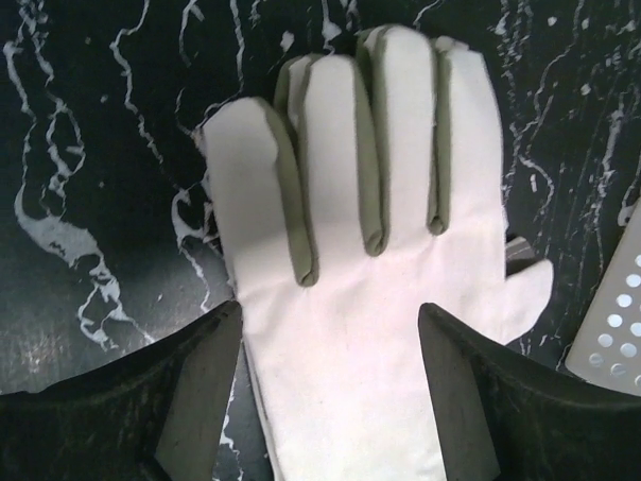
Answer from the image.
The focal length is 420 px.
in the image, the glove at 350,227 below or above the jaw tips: above
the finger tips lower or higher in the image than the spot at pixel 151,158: lower
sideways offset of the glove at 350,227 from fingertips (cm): 1 to the right
